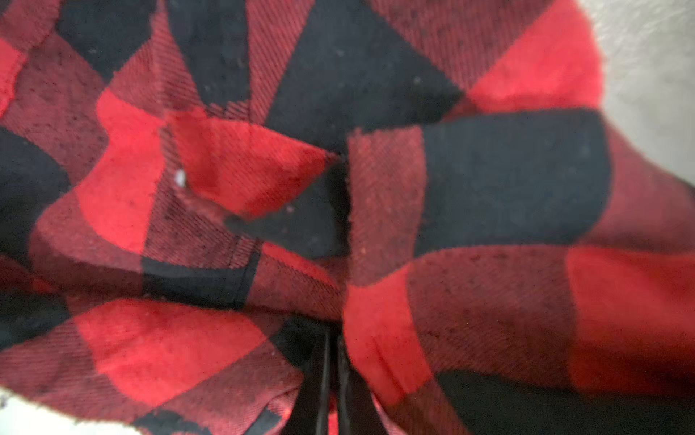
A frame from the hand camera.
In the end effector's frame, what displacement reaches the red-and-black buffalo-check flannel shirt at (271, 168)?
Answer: Along the gripper's own axes, the red-and-black buffalo-check flannel shirt at (271, 168) is offset from the fingertips by 1.8 cm to the left, 6.5 cm up and 1.0 cm forward.
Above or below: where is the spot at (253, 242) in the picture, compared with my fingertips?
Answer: The spot at (253, 242) appears above the fingertips in the picture.
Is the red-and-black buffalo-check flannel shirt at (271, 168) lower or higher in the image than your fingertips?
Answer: The red-and-black buffalo-check flannel shirt at (271, 168) is higher in the image.
